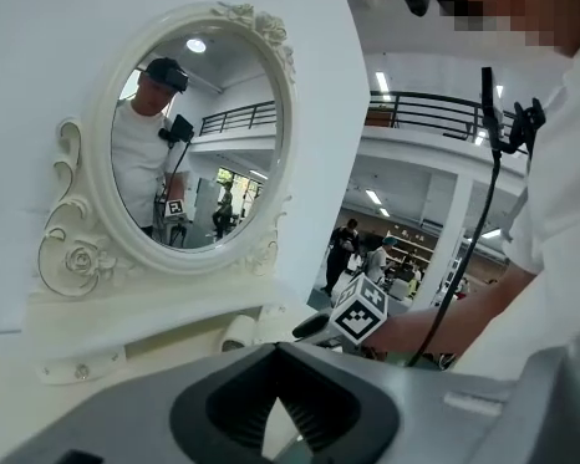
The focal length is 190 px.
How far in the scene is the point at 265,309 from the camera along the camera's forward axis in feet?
1.838

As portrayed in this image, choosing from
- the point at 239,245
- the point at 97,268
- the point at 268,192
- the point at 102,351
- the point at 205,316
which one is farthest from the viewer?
the point at 268,192

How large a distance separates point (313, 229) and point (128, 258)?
0.794 m

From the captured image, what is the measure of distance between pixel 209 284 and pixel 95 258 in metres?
0.296

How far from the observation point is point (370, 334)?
264 mm

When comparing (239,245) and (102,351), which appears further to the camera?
(239,245)

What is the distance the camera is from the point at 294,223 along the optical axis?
0.778m

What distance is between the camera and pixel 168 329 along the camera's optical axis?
291 millimetres

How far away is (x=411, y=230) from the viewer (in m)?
4.905

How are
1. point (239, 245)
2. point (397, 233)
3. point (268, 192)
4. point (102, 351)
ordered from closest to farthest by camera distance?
point (102, 351) < point (239, 245) < point (268, 192) < point (397, 233)

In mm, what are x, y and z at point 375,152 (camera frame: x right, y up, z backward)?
(1321, 1244, -2767)

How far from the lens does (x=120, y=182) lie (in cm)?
27.2

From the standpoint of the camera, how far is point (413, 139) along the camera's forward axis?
239.4 cm

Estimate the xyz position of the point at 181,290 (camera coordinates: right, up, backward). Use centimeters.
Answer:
(-27.3, -14.4, -40.9)

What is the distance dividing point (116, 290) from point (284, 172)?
1.834 ft

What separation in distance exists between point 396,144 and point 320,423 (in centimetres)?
328.4

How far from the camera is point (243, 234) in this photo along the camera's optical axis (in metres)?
0.564

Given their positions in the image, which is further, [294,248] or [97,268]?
[294,248]

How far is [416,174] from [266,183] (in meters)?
3.516

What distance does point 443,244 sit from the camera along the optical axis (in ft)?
7.965

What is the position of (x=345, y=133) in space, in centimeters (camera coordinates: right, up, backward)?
(29.9, 52.6, -95.8)

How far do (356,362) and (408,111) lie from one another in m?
3.935

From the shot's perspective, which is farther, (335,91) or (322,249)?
(322,249)
